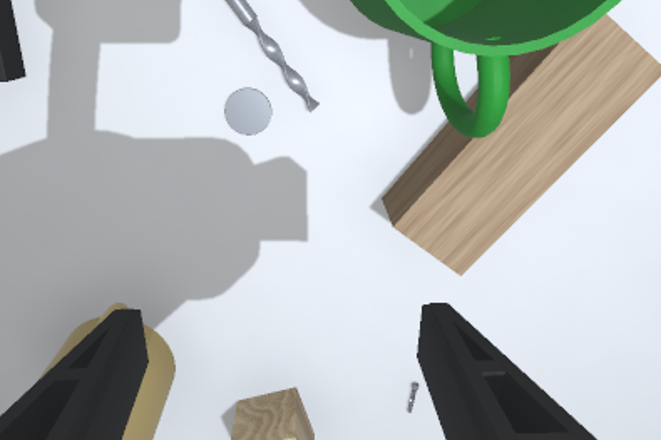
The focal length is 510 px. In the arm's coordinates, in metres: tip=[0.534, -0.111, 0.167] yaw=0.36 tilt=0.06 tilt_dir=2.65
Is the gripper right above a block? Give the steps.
Block: at (526, 148)
Spot straight below the gripper: (294, 139)
Gap right in the picture ≈ 0.107 m
Gap up in the picture ≈ 0.005 m
Picture right, in the arm's axes = (cos(yaw), sin(yaw)) = (cos(0.36), sin(0.36)) = (0.936, 0.352)
Picture up, in the arm's axes = (-sin(yaw), cos(yaw)) = (-0.352, 0.936)
Move = gap right * picture right + gap up * picture up = 0.107 * (0.936, 0.352) + 0.005 * (-0.352, 0.936) = (0.098, 0.042) m
Goal = tip + move = (0.534, -0.111) + (0.098, 0.042) = (0.632, -0.069) m
Length of the move = sqrt(0.098^2 + 0.042^2) = 0.107 m
Lined up (within 0.02 m)? 0.107 >= 0.02, so no
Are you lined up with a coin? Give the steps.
Coin: at (248, 111)
Spot straight below the gripper: (294, 139)
Gap right in the picture ≈ -0.024 m
Gap up in the picture ≈ 0.015 m
Picture right, in the arm's axes = (cos(yaw), sin(yaw)) = (cos(0.36), sin(0.36)) = (0.936, 0.352)
Picture up, in the arm's axes = (-sin(yaw), cos(yaw)) = (-0.352, 0.936)
Move = gap right * picture right + gap up * picture up = -0.024 * (0.936, 0.352) + 0.015 * (-0.352, 0.936) = (-0.028, 0.006) m
Goal = tip + move = (0.534, -0.111) + (-0.028, 0.006) = (0.506, -0.105) m
Length of the move = sqrt((-0.028)^2 + 0.006^2) = 0.029 m
Lined up (within 0.02 m)? 0.029 >= 0.02, so no
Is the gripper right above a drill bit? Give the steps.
Drill bit: at (248, 17)
Spot straight below the gripper: (294, 139)
Gap right in the picture ≈ -0.021 m
Gap up in the picture ≈ 0.063 m
Picture right, in the arm's axes = (cos(yaw), sin(yaw)) = (cos(0.36), sin(0.36)) = (0.936, 0.352)
Picture up, in the arm's axes = (-sin(yaw), cos(yaw)) = (-0.352, 0.936)
Move = gap right * picture right + gap up * picture up = -0.021 * (0.936, 0.352) + 0.063 * (-0.352, 0.936) = (-0.042, 0.052) m
Goal = tip + move = (0.534, -0.111) + (-0.042, 0.052) = (0.492, -0.059) m
Length of the move = sqrt((-0.042)^2 + 0.052^2) = 0.067 m
Lined up (within 0.02 m)? 0.067 >= 0.02, so no
